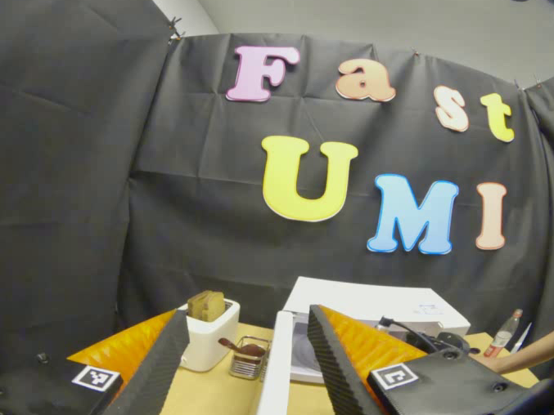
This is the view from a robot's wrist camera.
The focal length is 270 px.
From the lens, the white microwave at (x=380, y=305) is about 56.1 cm away.
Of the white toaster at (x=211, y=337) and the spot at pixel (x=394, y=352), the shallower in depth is the spot at pixel (x=394, y=352).
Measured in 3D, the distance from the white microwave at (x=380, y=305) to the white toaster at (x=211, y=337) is 40.5 cm.
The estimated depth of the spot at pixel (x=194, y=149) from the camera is 95.5 cm.
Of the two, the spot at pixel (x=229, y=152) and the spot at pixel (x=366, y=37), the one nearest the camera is the spot at pixel (x=229, y=152).
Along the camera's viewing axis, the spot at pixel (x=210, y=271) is 90.7 cm out.
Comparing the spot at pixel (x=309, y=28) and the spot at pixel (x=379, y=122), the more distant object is the spot at pixel (x=309, y=28).
